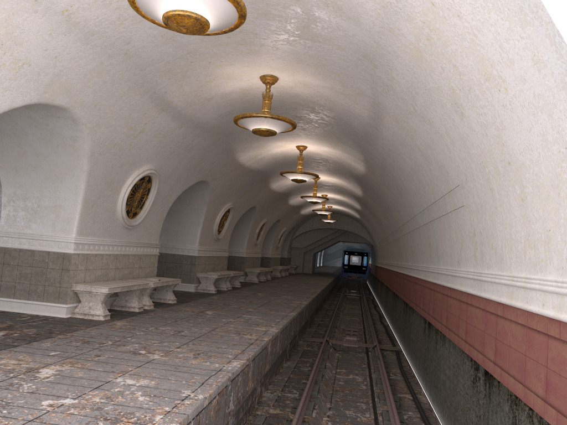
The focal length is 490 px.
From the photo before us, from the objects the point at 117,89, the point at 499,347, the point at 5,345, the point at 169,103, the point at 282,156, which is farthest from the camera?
the point at 282,156

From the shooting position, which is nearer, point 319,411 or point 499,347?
point 499,347

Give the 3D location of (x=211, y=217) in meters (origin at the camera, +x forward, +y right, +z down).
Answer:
(14.08, -2.06, 0.15)

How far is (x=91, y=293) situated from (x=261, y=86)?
429cm

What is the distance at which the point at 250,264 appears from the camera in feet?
66.7

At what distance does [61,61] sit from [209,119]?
3.84 metres

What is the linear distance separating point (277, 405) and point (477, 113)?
17.0 feet

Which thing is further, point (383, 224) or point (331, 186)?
point (331, 186)

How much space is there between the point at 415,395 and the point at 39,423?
256 inches

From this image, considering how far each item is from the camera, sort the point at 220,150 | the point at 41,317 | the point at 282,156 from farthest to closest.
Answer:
1. the point at 282,156
2. the point at 220,150
3. the point at 41,317

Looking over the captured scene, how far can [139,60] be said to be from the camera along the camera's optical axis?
252 inches

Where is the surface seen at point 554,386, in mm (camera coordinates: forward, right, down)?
(3140, 1733, 1114)

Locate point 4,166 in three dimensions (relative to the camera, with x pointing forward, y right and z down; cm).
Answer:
(759, -432, -72)

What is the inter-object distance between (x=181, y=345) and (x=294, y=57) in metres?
4.14

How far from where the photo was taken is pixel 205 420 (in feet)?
13.4

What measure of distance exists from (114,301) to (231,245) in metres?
10.8

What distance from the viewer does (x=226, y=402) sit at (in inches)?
188

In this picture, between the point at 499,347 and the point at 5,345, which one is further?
the point at 5,345

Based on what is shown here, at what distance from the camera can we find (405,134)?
702 cm

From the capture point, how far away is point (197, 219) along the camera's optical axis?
44.1 ft

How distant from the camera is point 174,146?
9352 mm

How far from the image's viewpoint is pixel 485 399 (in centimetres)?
500

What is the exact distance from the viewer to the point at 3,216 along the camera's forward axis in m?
7.75
